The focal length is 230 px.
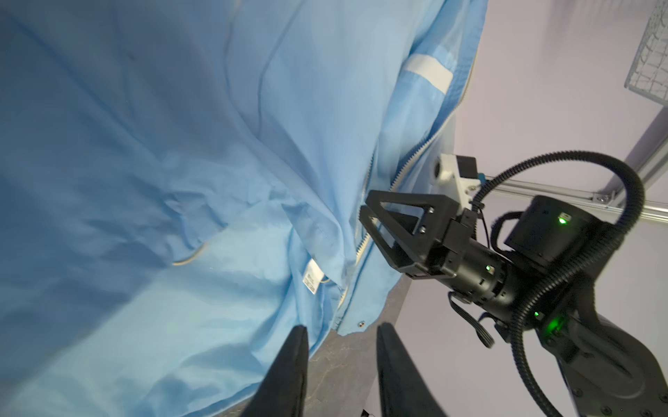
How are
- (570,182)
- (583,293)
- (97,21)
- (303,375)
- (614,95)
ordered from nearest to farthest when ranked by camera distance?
(303,375) → (97,21) → (583,293) → (614,95) → (570,182)

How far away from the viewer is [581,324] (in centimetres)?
18.2

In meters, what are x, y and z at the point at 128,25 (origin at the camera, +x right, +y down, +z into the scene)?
(-0.110, -0.088, 0.123)

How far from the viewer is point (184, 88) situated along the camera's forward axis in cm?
14.7

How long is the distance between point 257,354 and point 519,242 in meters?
0.275

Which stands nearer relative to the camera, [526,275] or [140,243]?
[140,243]

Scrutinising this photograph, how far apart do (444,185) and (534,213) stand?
82 millimetres

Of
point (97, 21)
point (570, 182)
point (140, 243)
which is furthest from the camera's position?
point (570, 182)

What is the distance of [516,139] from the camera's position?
591 millimetres

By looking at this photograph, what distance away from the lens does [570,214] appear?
20.0 cm

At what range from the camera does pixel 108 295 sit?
137 mm

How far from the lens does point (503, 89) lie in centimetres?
50.3

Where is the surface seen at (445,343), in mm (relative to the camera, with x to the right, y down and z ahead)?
(277, 334, 605)

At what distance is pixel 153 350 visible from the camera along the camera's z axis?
0.162 metres

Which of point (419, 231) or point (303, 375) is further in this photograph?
point (419, 231)

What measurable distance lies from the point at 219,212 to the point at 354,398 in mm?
512

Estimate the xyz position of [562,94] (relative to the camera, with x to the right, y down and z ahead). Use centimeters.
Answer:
(43.9, -20.3, 45.8)

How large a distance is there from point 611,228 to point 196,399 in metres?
0.368

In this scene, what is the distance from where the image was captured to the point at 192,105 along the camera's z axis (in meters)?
0.153

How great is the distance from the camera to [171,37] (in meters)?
0.138

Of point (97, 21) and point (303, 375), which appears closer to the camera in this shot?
point (303, 375)

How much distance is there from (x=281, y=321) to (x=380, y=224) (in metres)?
0.144
